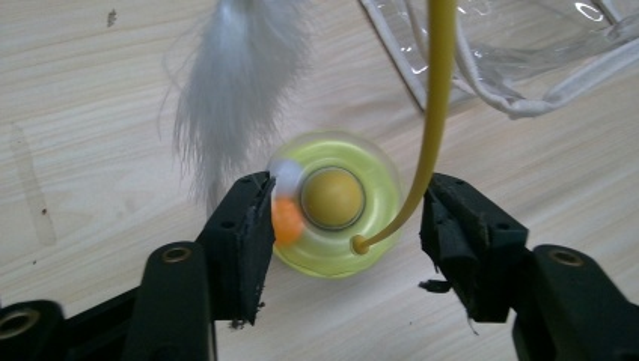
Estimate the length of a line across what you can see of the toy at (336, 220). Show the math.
True size ≈ 8.8 cm
Edges: (330, 131), (341, 278)
Size in the image = √((341 - 330)² + (278 - 131)²) = 147 px
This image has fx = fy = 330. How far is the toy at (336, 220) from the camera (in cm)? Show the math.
Distance = focal length × true size / size in the image = 330 × 8.8 / 147 = 19.8 cm
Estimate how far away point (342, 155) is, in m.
0.194
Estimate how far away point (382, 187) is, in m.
0.193
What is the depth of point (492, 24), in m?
0.306
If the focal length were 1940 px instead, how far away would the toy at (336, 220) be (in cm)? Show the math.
Distance = focal length × true size / size in the image = 1940 × 8.8 / 147 = 116.1 cm
